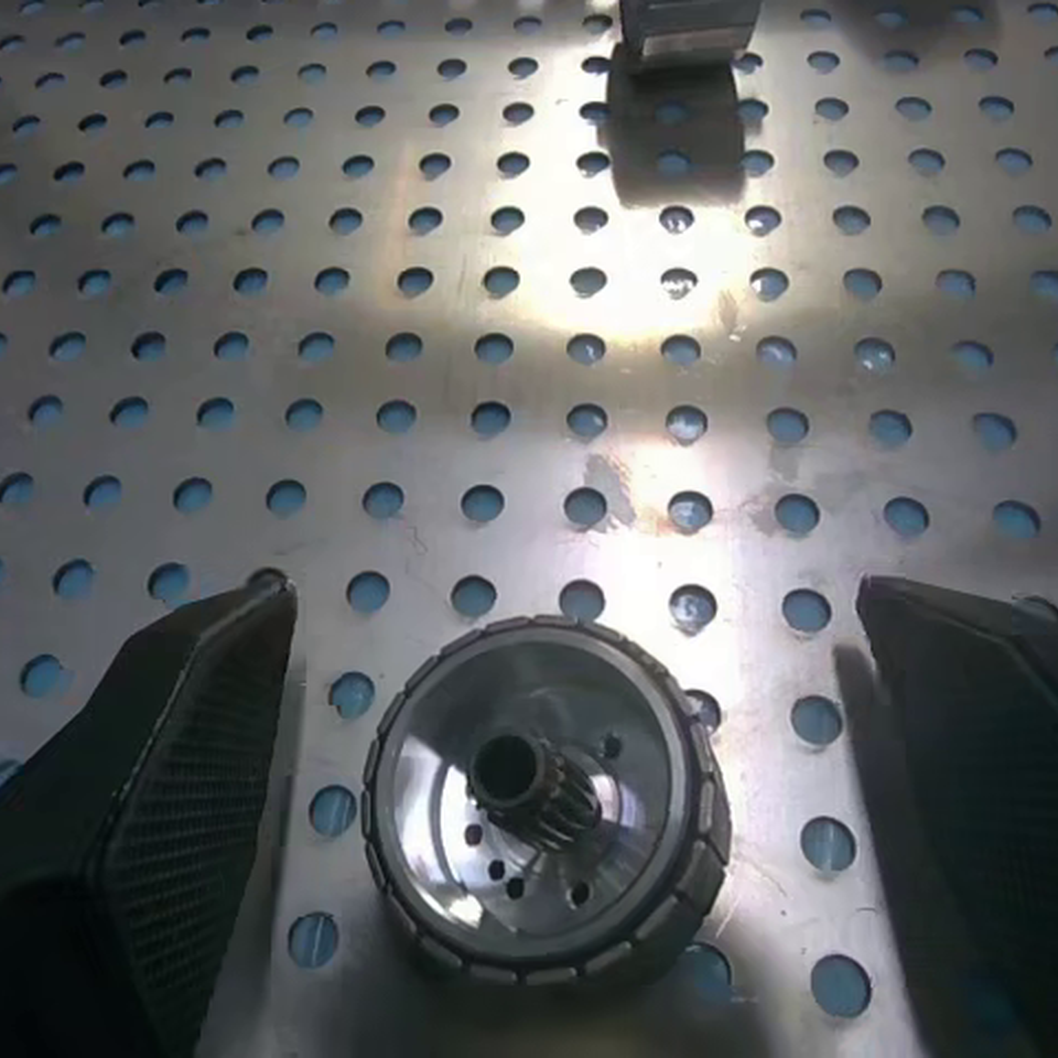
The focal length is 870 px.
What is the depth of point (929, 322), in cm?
13.2
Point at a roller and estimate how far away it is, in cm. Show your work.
Pixel: (543, 825)
Edge pixels: (546, 618), (546, 986)
Size in pixels = 986 - 618 = 368 px
Actual size ≈ 3.4 cm
Distance = focal length × actual size / size in pixels = 870 × 3.4 / 368 = 8.0 cm
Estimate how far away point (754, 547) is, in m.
0.116
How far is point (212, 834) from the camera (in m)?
0.077
